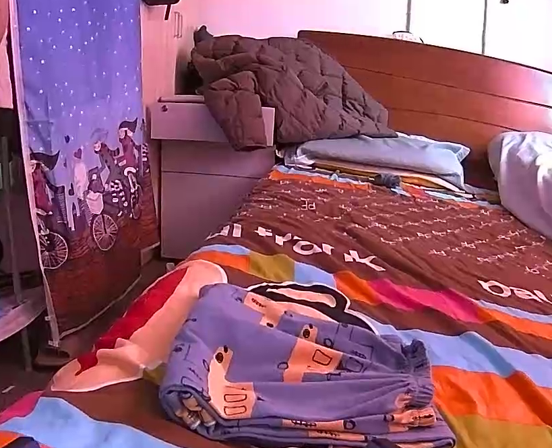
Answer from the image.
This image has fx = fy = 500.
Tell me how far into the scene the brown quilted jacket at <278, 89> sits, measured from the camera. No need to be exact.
It's 1.6 m away.
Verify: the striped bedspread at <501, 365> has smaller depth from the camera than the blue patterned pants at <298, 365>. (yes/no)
no
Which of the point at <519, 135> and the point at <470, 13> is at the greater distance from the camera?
The point at <470, 13> is further.
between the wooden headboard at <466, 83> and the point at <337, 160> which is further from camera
Farther: the wooden headboard at <466, 83>
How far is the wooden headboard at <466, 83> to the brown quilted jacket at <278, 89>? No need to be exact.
~0.9 m
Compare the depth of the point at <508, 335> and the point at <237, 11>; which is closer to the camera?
The point at <508, 335> is the nearer one.
